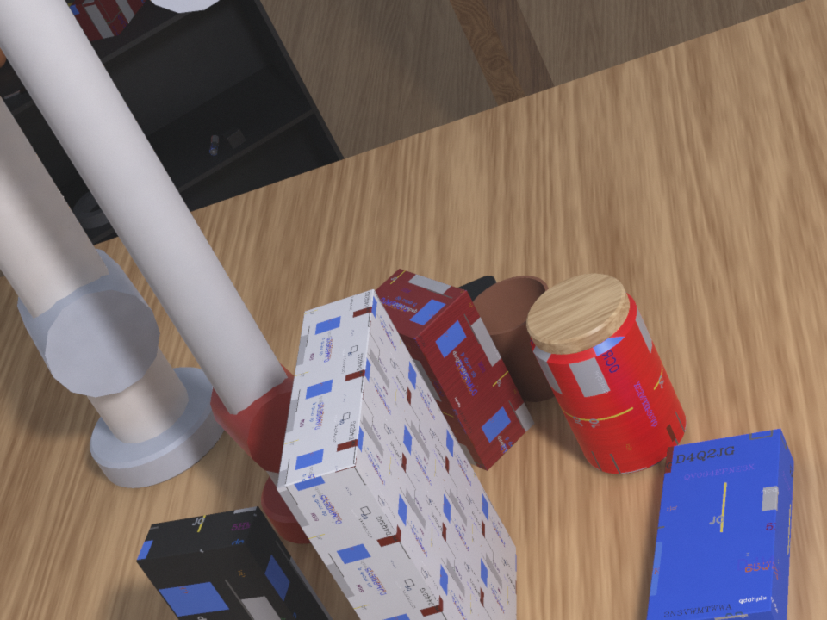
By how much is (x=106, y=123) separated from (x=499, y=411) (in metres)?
0.420

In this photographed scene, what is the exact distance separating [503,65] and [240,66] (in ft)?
2.258

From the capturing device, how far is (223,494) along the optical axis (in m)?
1.622

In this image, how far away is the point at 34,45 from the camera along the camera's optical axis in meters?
1.250

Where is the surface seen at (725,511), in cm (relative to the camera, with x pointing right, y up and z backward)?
(23.0, -14.9, -128.4)

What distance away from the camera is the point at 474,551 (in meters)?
1.290

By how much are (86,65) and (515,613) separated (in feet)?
1.724

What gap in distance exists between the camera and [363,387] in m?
1.166

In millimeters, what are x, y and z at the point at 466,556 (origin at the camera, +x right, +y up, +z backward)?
(38, -179, -1268)

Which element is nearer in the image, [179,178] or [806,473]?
[806,473]

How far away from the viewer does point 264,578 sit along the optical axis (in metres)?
1.301

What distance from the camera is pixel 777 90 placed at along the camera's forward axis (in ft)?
5.774

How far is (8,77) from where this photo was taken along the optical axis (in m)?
3.080

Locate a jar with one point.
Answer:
[606, 373]

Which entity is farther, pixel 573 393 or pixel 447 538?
pixel 573 393

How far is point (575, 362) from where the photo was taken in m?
1.342

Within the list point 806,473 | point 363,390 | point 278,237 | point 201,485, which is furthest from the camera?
point 278,237

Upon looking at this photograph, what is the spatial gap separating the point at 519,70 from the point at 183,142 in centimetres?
70.5
